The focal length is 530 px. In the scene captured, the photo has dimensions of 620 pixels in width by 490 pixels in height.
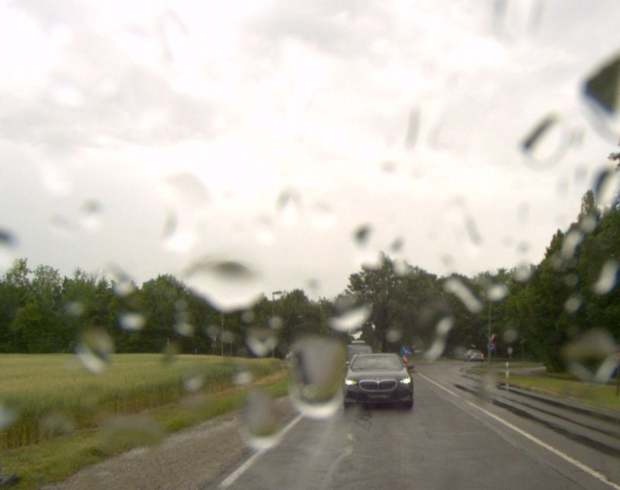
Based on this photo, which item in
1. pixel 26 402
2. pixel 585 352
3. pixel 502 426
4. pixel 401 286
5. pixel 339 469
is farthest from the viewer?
pixel 401 286

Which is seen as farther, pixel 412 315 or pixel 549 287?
pixel 412 315

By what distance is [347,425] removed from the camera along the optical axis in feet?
36.3

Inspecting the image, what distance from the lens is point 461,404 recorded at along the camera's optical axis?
49.8 feet

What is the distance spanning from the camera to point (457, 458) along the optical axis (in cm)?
735

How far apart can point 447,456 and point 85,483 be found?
5347mm

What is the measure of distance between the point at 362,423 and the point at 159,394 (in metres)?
8.19

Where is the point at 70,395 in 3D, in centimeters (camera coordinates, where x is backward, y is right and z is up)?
(-1289, -570, -365)

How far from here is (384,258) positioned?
59587mm

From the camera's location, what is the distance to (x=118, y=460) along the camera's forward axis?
8.88 meters

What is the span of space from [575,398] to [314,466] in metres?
14.2

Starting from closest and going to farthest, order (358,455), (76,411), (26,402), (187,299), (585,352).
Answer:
1. (358,455)
2. (26,402)
3. (76,411)
4. (585,352)
5. (187,299)

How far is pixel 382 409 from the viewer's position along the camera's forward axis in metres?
13.6

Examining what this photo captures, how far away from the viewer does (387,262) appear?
59.7 m

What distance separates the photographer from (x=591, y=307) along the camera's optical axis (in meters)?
27.8

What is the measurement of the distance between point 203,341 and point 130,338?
1066cm

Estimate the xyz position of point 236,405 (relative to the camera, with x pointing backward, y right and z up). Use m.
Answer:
(-15.27, -2.14, -4.73)

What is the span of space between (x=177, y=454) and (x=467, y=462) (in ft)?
17.3

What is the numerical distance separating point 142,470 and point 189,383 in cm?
1137

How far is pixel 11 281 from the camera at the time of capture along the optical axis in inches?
3204

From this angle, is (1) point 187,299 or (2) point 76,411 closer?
(2) point 76,411

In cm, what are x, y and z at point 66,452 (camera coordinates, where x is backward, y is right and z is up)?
(-969, -446, -382)

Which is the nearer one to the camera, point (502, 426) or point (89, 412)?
point (502, 426)
